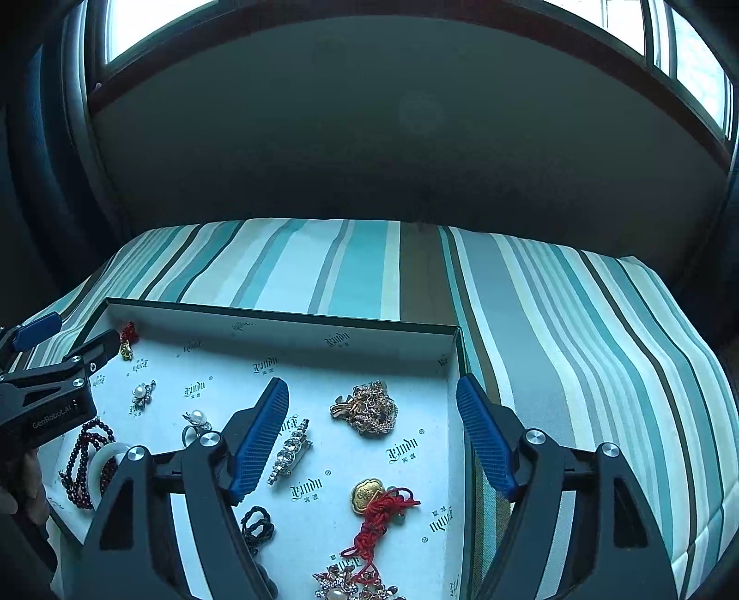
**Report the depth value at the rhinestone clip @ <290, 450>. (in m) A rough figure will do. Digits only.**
0.14

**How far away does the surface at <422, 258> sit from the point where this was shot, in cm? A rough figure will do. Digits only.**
30

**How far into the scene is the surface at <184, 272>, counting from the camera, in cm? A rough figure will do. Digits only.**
29

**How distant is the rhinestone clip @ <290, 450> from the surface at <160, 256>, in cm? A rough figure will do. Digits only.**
37

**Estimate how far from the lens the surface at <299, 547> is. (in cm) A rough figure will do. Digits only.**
11

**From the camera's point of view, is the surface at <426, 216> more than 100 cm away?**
Nope

